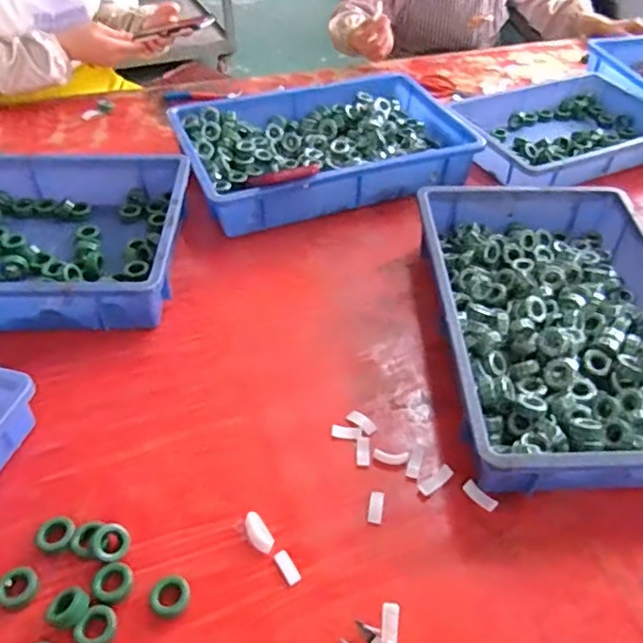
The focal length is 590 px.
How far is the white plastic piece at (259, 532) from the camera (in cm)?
52.0
